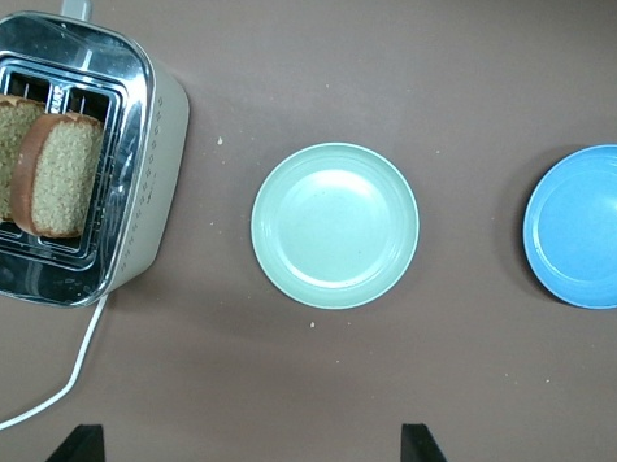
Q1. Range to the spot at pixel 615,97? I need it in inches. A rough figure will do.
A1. Roughly 25 in from the viewpoint.

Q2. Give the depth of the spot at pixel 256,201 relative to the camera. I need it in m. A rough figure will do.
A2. About 0.59 m from the camera.

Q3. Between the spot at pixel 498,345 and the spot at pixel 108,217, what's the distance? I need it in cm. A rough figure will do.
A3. That's roughly 49 cm.

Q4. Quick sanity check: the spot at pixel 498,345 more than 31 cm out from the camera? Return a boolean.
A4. true

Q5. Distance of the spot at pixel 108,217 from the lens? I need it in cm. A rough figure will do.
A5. Somewhere near 43 cm.

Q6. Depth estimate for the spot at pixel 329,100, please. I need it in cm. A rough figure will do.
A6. Its depth is about 61 cm.

